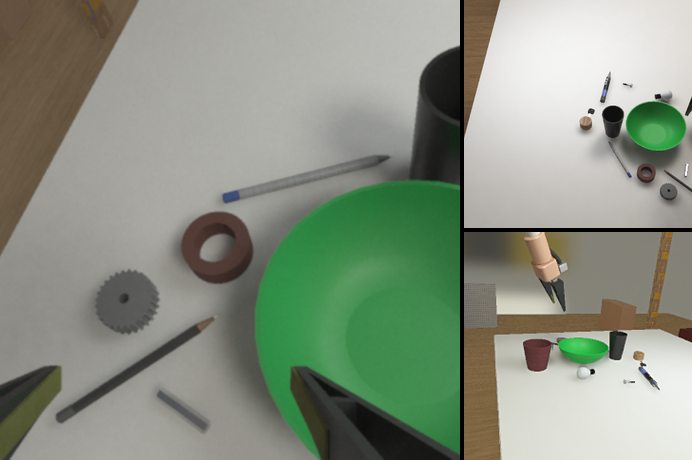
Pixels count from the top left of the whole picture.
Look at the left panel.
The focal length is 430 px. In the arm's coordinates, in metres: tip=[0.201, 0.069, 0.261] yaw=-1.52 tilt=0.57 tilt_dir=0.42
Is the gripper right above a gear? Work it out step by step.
Gear: at (127, 302)
Going straight down, the gripper lands at: (256, 421)
Gap right in the picture: about -0.089 m
Gap up in the picture: about 0.082 m
Picture right, in the arm's axes = (cos(yaw), sin(yaw)) = (cos(-1.52), sin(-1.52)) = (0.051, -0.999)
Picture up, in the arm's axes = (-sin(yaw), cos(yaw)) = (0.999, 0.051)
Move = gap right * picture right + gap up * picture up = -0.089 * (0.051, -0.999) + 0.082 * (0.999, 0.051) = (0.077, 0.093) m
Target = tip + move = (0.201, 0.069) + (0.077, 0.093) = (0.278, 0.162) m
Distance to move = sqrt(0.077^2 + 0.093^2) = 0.121 m
Lined up (within 0.02 m)? 0.121 >= 0.02, so no
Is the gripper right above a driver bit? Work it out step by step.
Driver bit: at (183, 411)
Going straight down, the gripper lands at: (256, 421)
Gap right in the picture: about -0.046 m
Gap up in the picture: about 0.006 m
Picture right, in the arm's axes = (cos(yaw), sin(yaw)) = (cos(-1.52), sin(-1.52)) = (0.051, -0.999)
Picture up, in the arm's axes = (-sin(yaw), cos(yaw)) = (0.999, 0.051)
Move = gap right * picture right + gap up * picture up = -0.046 * (0.051, -0.999) + 0.006 * (0.999, 0.051) = (0.004, 0.046) m
Target = tip + move = (0.201, 0.069) + (0.004, 0.046) = (0.205, 0.115) m
Distance to move = sqrt(0.004^2 + 0.046^2) = 0.046 m
Lined up (within 0.02 m)? 0.046 >= 0.02, so no
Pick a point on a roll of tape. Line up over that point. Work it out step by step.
Roll of tape: at (208, 230)
Going straight down, the gripper lands at: (256, 421)
Gap right in the picture: about -0.028 m
Gap up in the picture: about 0.136 m
Picture right, in the arm's axes = (cos(yaw), sin(yaw)) = (cos(-1.52), sin(-1.52)) = (0.051, -0.999)
Picture up, in the arm's axes = (-sin(yaw), cos(yaw)) = (0.999, 0.051)
Move = gap right * picture right + gap up * picture up = -0.028 * (0.051, -0.999) + 0.136 * (0.999, 0.051) = (0.134, 0.035) m
Target = tip + move = (0.201, 0.069) + (0.134, 0.035) = (0.335, 0.104) m
Distance to move = sqrt(0.134^2 + 0.035^2) = 0.138 m
Lined up before moving (within 0.02 m)? 0.138 >= 0.02, so no
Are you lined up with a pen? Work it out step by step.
Pen: at (305, 178)
Going straight down, the gripper lands at: (256, 421)
Gap right in the picture: about 0.049 m
Gap up in the picture: about 0.175 m
Picture right, in the arm's axes = (cos(yaw), sin(yaw)) = (cos(-1.52), sin(-1.52)) = (0.051, -0.999)
Picture up, in the arm's axes = (-sin(yaw), cos(yaw)) = (0.999, 0.051)
Move = gap right * picture right + gap up * picture up = 0.049 * (0.051, -0.999) + 0.175 * (0.999, 0.051) = (0.177, -0.040) m
Target = tip + move = (0.201, 0.069) + (0.177, -0.040) = (0.378, 0.029) m
Distance to move = sqrt(0.177^2 + (-0.040)^2) = 0.181 m
Lined up (within 0.02 m)? 0.181 >= 0.02, so no
